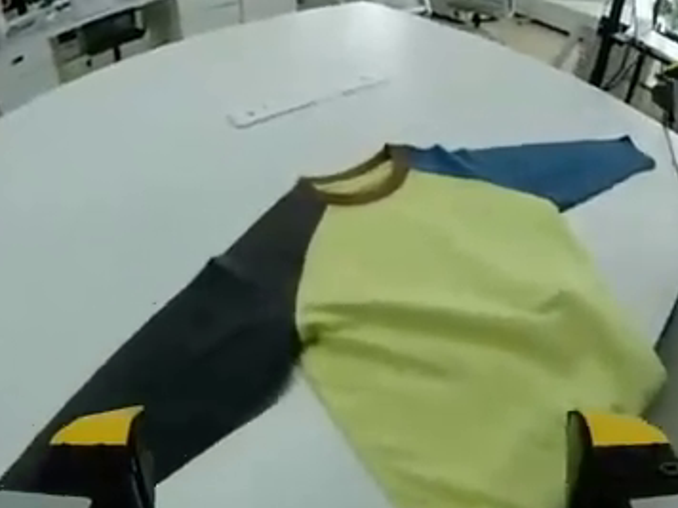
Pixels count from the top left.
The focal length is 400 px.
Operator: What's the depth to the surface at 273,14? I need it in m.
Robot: Somewhere near 2.220 m.
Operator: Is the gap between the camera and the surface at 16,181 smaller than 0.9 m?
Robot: yes
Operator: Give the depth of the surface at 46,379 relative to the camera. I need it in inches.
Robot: 10.9 in from the camera.
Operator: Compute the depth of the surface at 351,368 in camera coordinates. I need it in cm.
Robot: Looks like 29.3 cm.
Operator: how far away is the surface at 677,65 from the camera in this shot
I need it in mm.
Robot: I'd say 252 mm.
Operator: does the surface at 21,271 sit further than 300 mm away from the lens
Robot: yes
